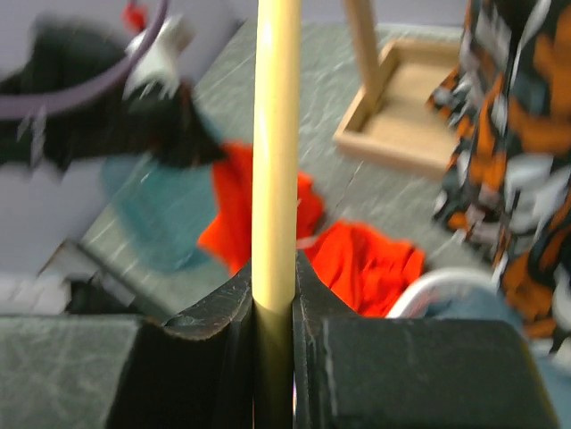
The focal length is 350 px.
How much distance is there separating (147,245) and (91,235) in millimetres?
177

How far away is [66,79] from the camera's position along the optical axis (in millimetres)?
262

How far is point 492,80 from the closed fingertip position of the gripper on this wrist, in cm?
18.8

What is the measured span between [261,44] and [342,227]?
0.431 metres

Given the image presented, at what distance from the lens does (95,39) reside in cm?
27.1

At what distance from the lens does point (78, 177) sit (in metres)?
0.764

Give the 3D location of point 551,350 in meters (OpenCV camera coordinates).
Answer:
(0.237, 0.126, 0.316)

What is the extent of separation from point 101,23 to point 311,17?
1.494 ft

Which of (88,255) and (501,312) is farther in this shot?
(88,255)

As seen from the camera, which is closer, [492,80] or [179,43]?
[492,80]

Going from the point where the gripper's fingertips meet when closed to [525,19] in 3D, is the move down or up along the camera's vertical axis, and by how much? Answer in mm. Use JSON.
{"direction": "up", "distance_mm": 113}

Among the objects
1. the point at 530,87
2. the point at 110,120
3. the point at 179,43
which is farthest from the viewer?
the point at 179,43

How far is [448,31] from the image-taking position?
2.230 feet

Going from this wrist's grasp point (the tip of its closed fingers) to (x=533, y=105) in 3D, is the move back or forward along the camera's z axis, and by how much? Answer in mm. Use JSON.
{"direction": "forward", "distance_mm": 34}

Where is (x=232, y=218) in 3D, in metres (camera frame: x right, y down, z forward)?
(-0.086, 0.008, 0.502)

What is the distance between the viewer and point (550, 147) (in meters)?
0.194

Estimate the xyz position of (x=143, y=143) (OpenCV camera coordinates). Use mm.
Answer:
(-149, -69, 349)

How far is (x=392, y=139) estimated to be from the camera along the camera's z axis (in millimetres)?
599

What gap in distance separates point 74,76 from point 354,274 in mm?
362

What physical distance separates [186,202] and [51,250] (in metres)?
0.345

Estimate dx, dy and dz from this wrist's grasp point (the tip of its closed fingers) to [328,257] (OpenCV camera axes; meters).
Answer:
(0.055, 0.043, 0.329)

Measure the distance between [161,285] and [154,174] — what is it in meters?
0.267

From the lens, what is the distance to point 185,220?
69.1cm

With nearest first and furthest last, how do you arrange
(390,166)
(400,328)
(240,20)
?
1. (400,328)
2. (390,166)
3. (240,20)

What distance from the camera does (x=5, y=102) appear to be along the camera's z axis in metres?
0.256

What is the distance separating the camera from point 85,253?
754 millimetres

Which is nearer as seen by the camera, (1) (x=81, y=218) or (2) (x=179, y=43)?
(2) (x=179, y=43)
